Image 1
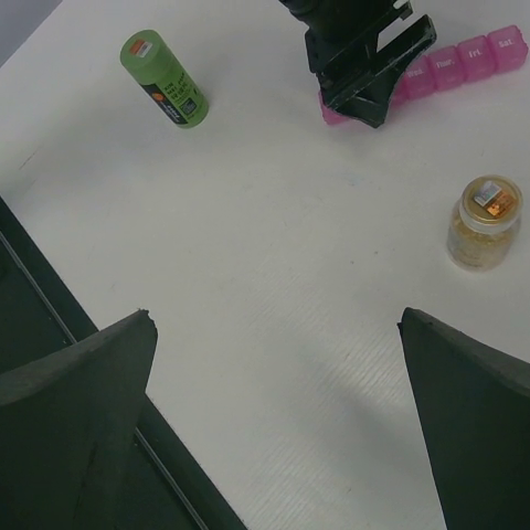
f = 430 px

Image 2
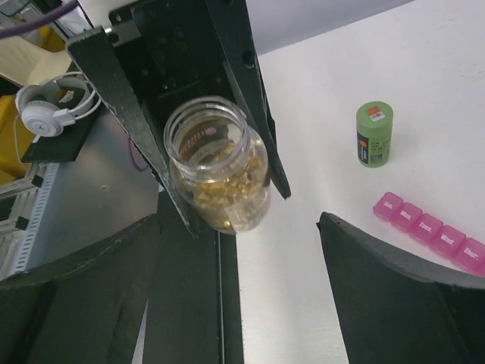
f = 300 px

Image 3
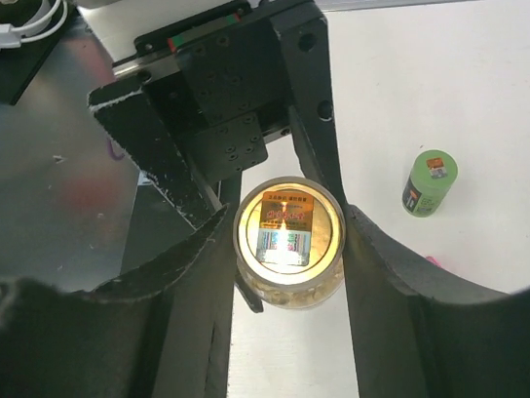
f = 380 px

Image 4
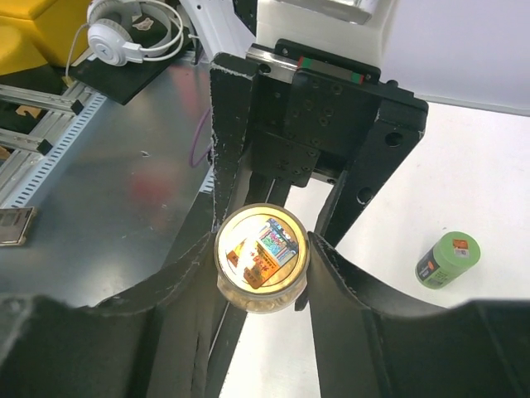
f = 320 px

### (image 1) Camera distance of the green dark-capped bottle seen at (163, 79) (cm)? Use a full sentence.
From where the picture was taken, the green dark-capped bottle seen at (163, 79) is about 45.1 cm away.

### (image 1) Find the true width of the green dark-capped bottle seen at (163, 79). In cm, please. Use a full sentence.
The width of the green dark-capped bottle seen at (163, 79) is 4.8 cm.

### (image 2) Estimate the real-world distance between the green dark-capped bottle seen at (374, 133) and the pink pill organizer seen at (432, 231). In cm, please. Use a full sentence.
The segment joining the green dark-capped bottle seen at (374, 133) and the pink pill organizer seen at (432, 231) has a length of 15.3 cm.

